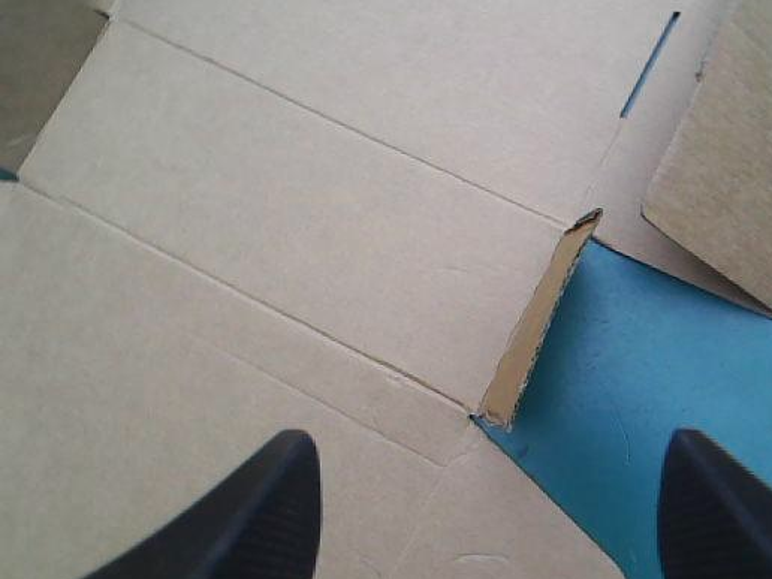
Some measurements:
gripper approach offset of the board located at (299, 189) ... 26.6 cm
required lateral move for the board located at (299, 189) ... left
